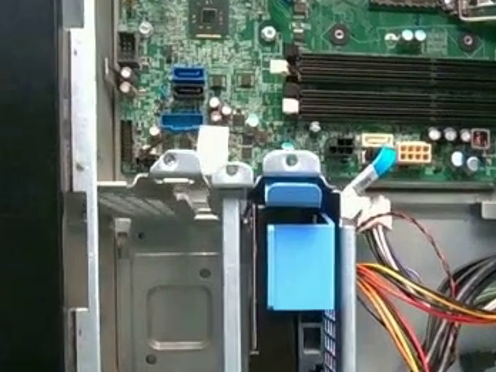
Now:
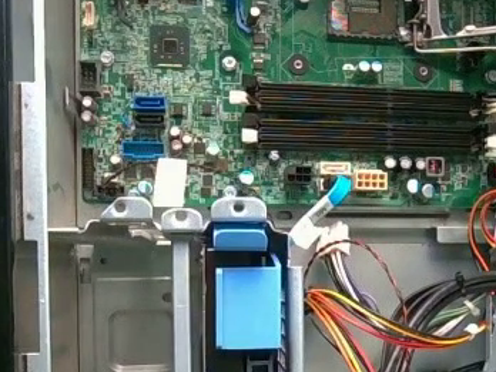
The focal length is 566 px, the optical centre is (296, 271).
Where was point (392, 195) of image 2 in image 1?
[435, 169]
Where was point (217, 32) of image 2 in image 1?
[256, 1]
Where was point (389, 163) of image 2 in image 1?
[433, 134]
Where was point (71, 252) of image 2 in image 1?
[110, 226]
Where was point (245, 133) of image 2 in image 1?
[286, 103]
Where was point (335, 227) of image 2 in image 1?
[377, 201]
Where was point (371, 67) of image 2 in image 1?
[414, 36]
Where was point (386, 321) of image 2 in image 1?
[433, 293]
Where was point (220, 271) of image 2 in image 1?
[271, 228]
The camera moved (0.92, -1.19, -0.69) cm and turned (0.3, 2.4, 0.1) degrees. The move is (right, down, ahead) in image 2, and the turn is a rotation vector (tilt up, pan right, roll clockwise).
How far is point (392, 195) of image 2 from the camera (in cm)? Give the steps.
In image 1: (435, 169)
Lens distortion: small
Corrected for the turn = (435, 169) rotated by (-0.3, -2.4, -0.1) degrees = (410, 173)
Parallax in y = 173 - 195 = -22 px
Pixels from centre = 173 - 271 = -98 px
Depth = (focal length × move down - pixels from centre × move ahead) / parallax = (566 × (-1.19) - (-98) × (-0.69)) / (-22) = (-673.54 - 67.62) / (-22) = -741.16 / (-22) = 33.7 cm
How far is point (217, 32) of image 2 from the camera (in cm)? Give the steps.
In image 1: (256, 1)
Lens distortion: small
Corrected for the turn = (256, 1) rotated by (-0.3, -2.4, -0.1) degrees = (232, 4)
Parallax in y = 4 - 32 = -28 px
Pixels from centre = 4 - 271 = -267 px
Depth = (focal length × move down - pixels from centre × move ahead) / parallax = (566 × (-1.19) - (-267) × (-0.69)) / (-28) = (-673.54 - 184.23) / (-28) = -857.77 / (-28) = 30.6 cm
